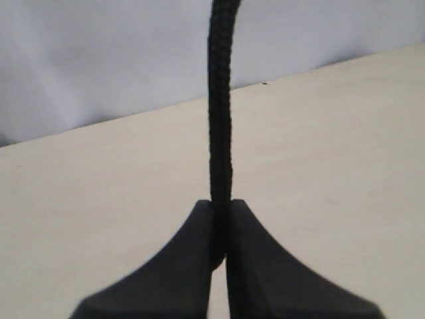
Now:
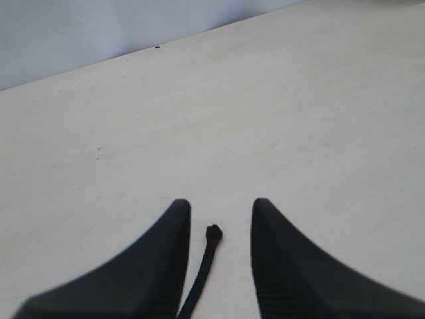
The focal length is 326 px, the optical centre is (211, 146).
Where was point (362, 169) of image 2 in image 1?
out of view
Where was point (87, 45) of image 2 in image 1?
[203, 80]
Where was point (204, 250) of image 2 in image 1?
hidden
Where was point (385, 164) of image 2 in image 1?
out of view
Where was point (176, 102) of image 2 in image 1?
[286, 138]
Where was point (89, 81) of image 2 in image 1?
[203, 112]
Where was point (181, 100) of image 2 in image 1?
[291, 136]
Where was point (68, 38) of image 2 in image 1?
[189, 74]
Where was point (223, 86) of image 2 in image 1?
[334, 125]
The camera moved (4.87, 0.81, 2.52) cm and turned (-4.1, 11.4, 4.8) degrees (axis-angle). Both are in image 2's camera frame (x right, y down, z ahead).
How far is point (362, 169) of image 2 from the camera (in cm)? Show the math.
Match in image 1: out of view, so can't triangulate
Depth ≈ 28.6 cm
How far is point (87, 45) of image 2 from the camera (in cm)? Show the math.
Match in image 1: (203, 80)
Lens distortion: small
With the camera's turn undone = (203, 80) rotated by (4.1, -11.4, -4.8) degrees = (129, 57)
Parallax in x = 129 - 87 = 42 px
Pixels from centre = 129 - 211 = -82 px
Depth = (focal length * move right - pixels from centre * move ahead) / parallax = (326 * 4.87 - (-82) * 2.52) / 42 = (1587.62 - (-206.64)) / 42 = 1794.26 / 42 = 42.7 cm
